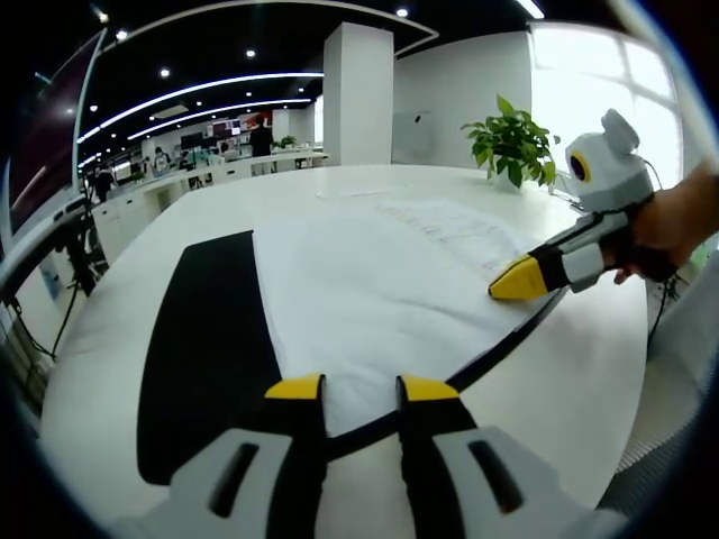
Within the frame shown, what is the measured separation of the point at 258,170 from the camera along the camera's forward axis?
3.946 meters

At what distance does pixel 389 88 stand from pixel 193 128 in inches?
231.70

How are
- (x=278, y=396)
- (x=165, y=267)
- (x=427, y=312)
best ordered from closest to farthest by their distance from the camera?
1. (x=278, y=396)
2. (x=427, y=312)
3. (x=165, y=267)

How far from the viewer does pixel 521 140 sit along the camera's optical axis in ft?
1.915

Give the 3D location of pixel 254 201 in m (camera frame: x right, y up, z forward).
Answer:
(-0.247, 0.156, 0.488)

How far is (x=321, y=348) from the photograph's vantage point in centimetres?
14.1

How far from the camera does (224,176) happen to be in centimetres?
183.0

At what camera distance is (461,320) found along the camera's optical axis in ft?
0.512

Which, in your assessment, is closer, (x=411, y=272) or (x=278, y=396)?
(x=278, y=396)

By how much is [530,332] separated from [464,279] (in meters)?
0.078

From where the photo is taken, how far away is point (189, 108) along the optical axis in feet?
12.751

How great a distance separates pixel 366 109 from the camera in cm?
242.4

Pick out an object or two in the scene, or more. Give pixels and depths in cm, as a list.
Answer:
- potted plant (512, 140): 63.2 cm

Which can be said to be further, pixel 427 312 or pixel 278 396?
pixel 427 312

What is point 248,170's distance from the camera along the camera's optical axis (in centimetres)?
191.9

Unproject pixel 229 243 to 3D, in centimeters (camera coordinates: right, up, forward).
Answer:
(-18.1, 3.6, 28.7)

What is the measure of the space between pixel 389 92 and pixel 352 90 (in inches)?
20.91

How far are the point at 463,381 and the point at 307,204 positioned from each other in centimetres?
40.6
